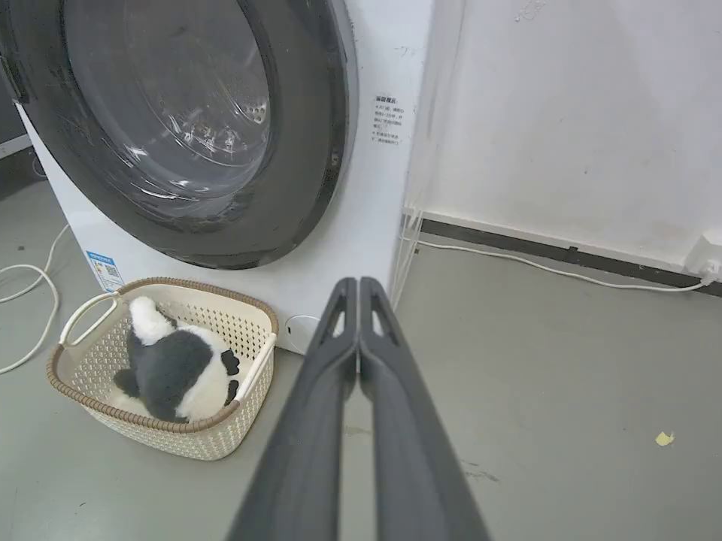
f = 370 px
Q1. Which one is closer up, the spot at pixel x=166, y=234 or the spot at pixel x=524, y=124? Use a full sentence.
A1. In the depth comparison of the spot at pixel x=166, y=234 and the spot at pixel x=524, y=124, the closer one is the spot at pixel x=166, y=234.

Q2. Find out if the spot at pixel x=661, y=322 is farther than 200 centimeters from the camera
A2. No

Q3. Work out how far the spot at pixel x=421, y=127 is from the camera's viewpoint. Use a full sentence.
A3. In camera coordinates, the spot at pixel x=421, y=127 has a depth of 42.1 centimeters.

Q4. i need the depth for the spot at pixel x=279, y=357
Use a full sentence.
A4. From where the picture was taken, the spot at pixel x=279, y=357 is about 69.8 centimeters away.

Q5. Work out which of the spot at pixel x=19, y=40 and the spot at pixel x=653, y=306 is closer to the camera. Use a full sentence.
A5. Comparing the spot at pixel x=19, y=40 and the spot at pixel x=653, y=306, the smaller distance from the camera belongs to the spot at pixel x=19, y=40.

